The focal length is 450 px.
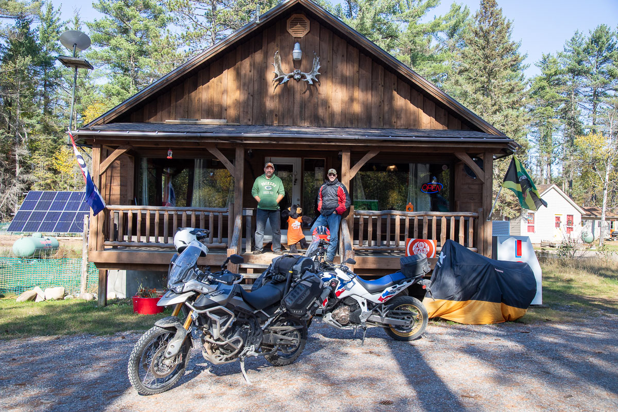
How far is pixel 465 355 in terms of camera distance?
17.6ft

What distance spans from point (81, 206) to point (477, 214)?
15.7 m

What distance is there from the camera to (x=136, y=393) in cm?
418

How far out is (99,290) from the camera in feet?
29.7

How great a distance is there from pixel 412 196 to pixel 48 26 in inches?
1603

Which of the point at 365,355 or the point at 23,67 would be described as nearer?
the point at 365,355

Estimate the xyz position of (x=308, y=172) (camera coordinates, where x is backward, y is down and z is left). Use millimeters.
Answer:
(-11820, -880, 7)

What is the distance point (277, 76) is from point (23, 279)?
8.19 meters

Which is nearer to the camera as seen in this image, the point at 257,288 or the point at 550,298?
the point at 257,288

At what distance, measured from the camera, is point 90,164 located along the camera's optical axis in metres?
36.4

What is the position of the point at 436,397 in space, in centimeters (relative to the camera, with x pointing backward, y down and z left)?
(-405, 174, -116)

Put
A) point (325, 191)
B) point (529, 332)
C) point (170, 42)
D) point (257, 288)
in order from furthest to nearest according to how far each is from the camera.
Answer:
point (170, 42) → point (325, 191) → point (529, 332) → point (257, 288)

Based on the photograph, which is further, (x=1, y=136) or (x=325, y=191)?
(x=1, y=136)

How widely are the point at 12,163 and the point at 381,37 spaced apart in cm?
3151

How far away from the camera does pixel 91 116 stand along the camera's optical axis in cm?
3312

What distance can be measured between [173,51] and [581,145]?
32091mm

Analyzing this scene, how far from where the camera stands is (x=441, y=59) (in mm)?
36469

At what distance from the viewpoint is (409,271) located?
583cm

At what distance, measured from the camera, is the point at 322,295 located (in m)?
5.19

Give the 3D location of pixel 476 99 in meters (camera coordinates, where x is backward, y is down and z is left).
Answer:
(-32.25, -7.68, -12.11)

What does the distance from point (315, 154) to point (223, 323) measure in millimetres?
7900

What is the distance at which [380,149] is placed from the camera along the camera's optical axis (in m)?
9.29

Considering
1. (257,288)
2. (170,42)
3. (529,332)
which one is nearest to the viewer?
(257,288)
